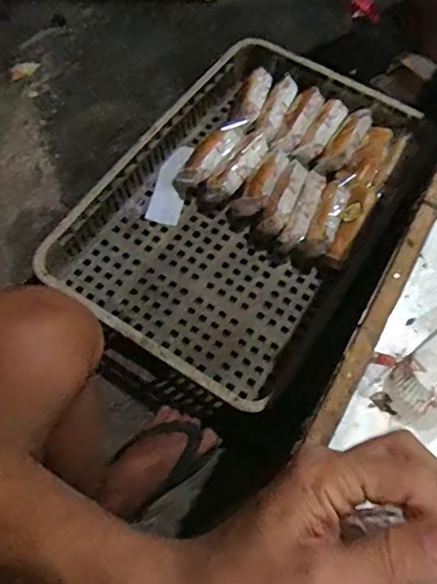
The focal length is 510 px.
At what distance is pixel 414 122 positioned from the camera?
87.1 cm

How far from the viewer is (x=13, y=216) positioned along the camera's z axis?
36.71 inches

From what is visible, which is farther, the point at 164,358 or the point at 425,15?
the point at 425,15

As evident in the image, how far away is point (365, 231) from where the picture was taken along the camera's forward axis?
2.626 feet

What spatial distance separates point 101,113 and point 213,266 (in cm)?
41.4

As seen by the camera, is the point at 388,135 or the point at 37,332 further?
the point at 388,135

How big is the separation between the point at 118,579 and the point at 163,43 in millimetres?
1225

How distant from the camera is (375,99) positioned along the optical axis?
902 millimetres

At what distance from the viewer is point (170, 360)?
70.8 cm

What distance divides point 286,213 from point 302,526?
0.65 meters

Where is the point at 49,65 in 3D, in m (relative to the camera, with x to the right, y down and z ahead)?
(-0.353, -0.476, 1.078)

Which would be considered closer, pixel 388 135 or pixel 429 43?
pixel 388 135

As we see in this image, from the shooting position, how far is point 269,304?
0.82 m

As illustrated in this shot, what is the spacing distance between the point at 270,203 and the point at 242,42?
13.03 inches

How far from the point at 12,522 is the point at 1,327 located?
0.13 metres

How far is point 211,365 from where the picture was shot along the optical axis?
780 millimetres

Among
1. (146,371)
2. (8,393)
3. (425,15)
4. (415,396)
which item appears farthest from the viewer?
(425,15)

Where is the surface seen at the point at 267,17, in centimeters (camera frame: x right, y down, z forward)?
(12.8, -71.0, 128.2)

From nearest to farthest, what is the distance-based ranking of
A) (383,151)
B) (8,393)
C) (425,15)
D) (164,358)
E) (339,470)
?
1. (339,470)
2. (8,393)
3. (164,358)
4. (383,151)
5. (425,15)

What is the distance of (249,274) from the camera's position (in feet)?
2.75

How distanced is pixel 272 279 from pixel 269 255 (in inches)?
1.58

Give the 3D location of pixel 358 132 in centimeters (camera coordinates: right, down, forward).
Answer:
(25.0, -28.4, 88.2)

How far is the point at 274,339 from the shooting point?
0.79m
